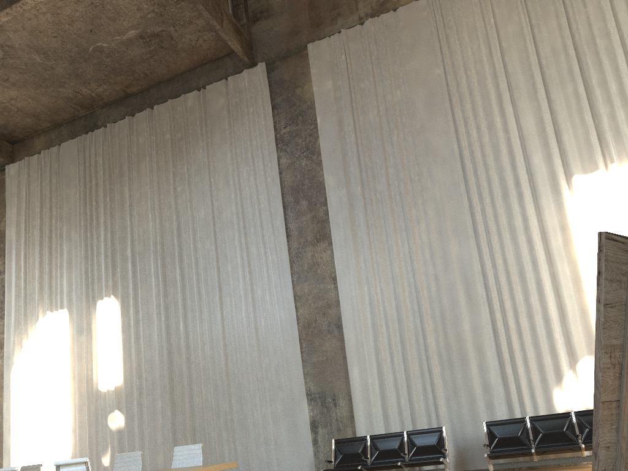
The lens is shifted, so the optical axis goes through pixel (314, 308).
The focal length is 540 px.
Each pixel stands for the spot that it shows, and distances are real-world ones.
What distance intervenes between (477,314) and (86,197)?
9425mm

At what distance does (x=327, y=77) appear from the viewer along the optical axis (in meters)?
10.7

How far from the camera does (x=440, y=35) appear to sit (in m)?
9.91

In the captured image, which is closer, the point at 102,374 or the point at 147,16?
the point at 147,16

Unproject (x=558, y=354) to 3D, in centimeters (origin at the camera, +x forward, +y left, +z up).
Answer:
(830, -376, -71)

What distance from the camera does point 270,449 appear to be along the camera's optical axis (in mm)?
9946

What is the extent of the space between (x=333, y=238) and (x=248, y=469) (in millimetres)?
4612

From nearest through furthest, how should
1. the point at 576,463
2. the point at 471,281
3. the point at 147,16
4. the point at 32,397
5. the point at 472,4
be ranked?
1. the point at 576,463
2. the point at 471,281
3. the point at 472,4
4. the point at 147,16
5. the point at 32,397

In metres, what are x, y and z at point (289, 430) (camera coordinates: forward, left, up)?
(9.90, 0.46, -2.24)

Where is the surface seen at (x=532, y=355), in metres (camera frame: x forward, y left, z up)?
(8.50, -3.45, -0.74)

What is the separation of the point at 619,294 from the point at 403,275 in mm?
7741

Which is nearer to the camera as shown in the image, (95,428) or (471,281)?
(471,281)

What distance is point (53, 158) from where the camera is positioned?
1342 cm

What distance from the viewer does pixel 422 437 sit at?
26.9 feet

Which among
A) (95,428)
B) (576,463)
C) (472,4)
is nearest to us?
(576,463)

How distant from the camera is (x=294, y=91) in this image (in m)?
11.2

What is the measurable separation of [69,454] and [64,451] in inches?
7.4

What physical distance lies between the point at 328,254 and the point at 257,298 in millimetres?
1656

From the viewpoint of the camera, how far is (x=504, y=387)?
8609 mm

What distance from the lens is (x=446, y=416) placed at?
8.87 metres

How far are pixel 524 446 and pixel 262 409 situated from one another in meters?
4.71

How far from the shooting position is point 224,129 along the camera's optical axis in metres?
11.5

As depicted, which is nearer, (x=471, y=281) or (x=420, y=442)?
(x=420, y=442)
